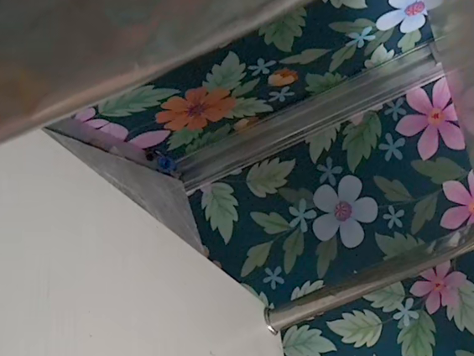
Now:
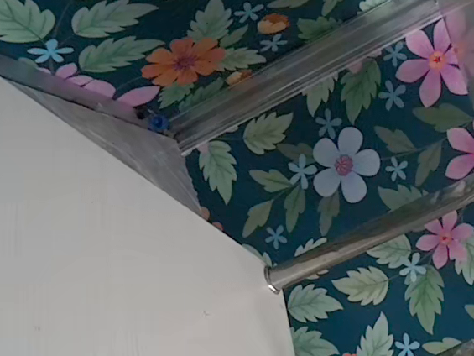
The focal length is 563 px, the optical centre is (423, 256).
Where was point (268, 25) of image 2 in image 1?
[278, 78]
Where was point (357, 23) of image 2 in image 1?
[361, 78]
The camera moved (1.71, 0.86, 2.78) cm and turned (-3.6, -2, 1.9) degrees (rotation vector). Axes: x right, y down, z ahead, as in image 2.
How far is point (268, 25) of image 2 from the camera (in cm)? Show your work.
Same point in image 1: (278, 78)
Lens distortion: small, but non-square pixels can throw off triangulation
Estimated depth ~ 61.8 cm
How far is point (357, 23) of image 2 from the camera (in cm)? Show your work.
Same point in image 1: (361, 78)
Lens distortion: small, but non-square pixels can throw off triangulation
Estimated depth ~ 67.9 cm
